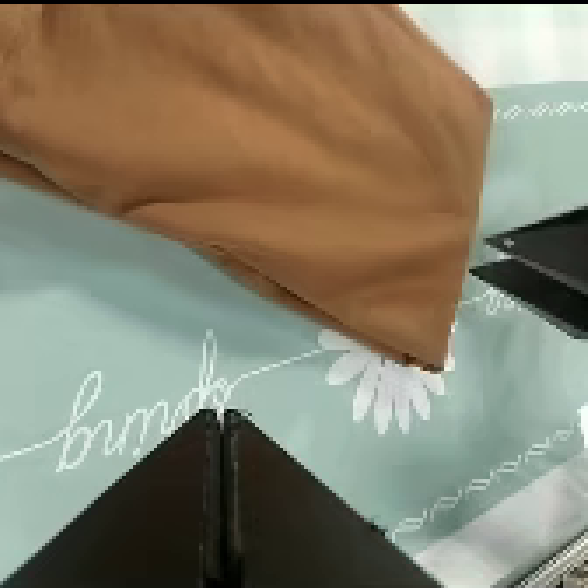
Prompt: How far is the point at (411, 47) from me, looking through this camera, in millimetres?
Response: About 504 millimetres from the camera.

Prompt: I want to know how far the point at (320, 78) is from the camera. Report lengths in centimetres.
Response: It's 45.1 centimetres away.

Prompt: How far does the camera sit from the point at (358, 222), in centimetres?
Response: The point at (358, 222) sits about 46.0 centimetres away.

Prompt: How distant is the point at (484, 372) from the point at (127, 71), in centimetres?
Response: Just about 29.9 centimetres.

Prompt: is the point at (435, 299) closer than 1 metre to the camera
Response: yes

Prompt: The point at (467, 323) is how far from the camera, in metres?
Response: The point at (467, 323) sits about 0.533 metres away.

